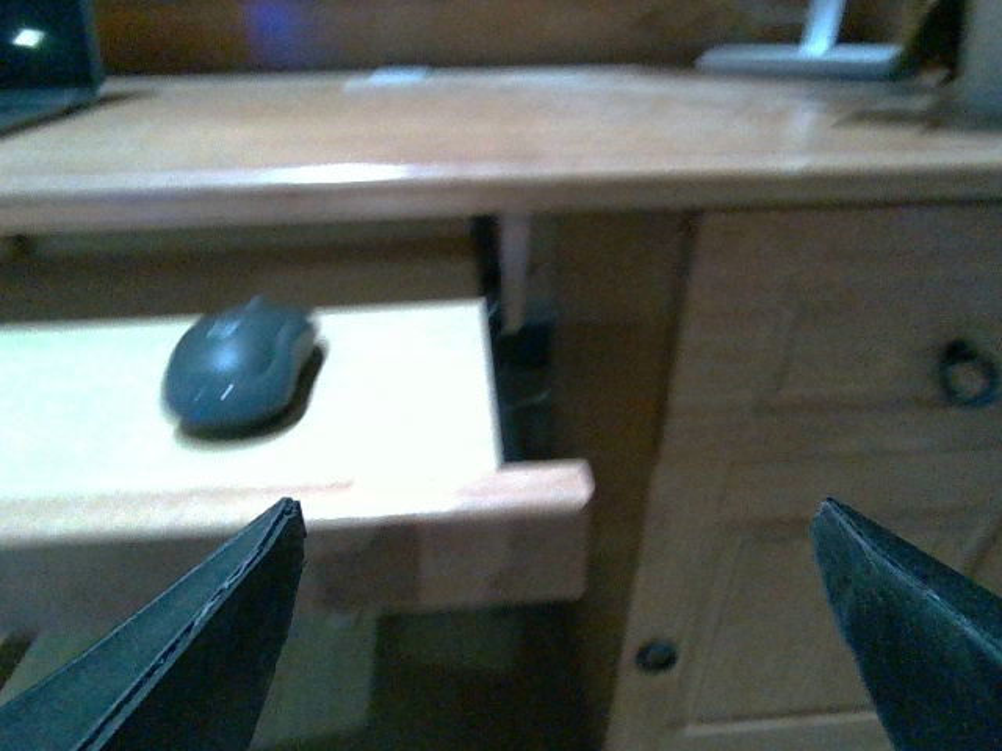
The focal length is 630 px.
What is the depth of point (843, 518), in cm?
9.5
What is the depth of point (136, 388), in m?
0.295
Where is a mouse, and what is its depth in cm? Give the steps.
Position in the image: (235, 366)
Edge pixels: (176, 347), (295, 386)
Span in pixels = sqrt((295 - 176)^2 + (386 - 347)^2) = 125 px
Physical span: about 5.2 cm
Depth = focal length * physical span / span in pixels = 630 * 5.2 / 125 = 26.2 cm
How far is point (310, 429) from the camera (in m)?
0.266
